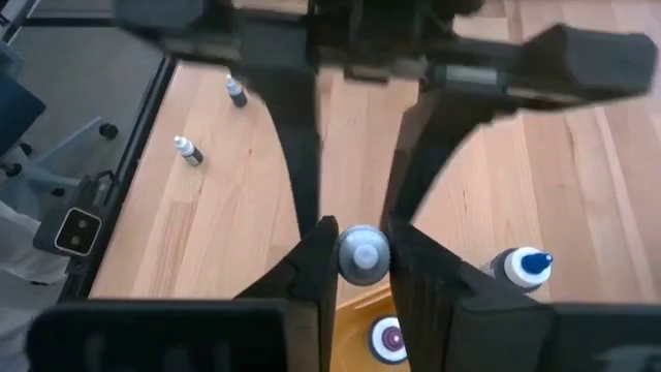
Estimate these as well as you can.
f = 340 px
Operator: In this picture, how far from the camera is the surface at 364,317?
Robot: Estimated at 295 millimeters.
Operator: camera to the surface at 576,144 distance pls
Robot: About 382 millimeters.
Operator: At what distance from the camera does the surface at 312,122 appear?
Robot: Around 124 millimeters.
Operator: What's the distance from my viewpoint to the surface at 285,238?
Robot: That's 366 millimeters.
